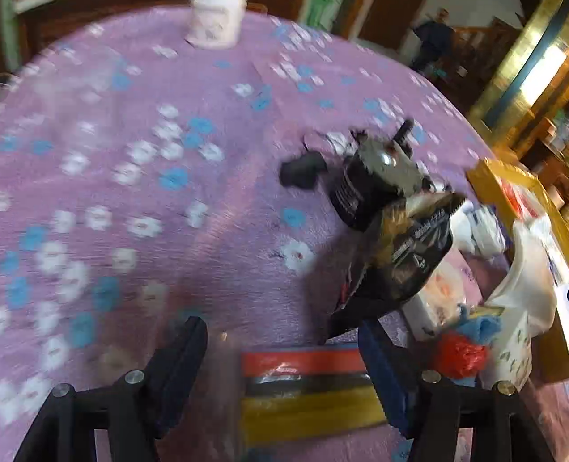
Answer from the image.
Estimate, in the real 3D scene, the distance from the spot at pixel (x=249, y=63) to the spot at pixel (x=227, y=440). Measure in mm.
The distance is about 428 millimetres.
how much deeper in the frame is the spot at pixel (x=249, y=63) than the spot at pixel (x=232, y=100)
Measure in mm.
The spot at pixel (x=249, y=63) is farther by 72 millimetres.
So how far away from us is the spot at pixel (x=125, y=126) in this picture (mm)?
218 millimetres.
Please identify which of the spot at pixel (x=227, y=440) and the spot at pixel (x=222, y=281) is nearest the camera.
The spot at pixel (x=227, y=440), by the look of it.
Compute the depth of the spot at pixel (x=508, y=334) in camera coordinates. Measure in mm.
Maybe 134 millimetres.
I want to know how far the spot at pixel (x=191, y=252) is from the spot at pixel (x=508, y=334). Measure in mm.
That's roughly 225 millimetres.
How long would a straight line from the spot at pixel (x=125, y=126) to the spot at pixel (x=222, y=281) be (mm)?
Looks like 184 millimetres.
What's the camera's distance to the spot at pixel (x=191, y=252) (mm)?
166 millimetres, roughly.
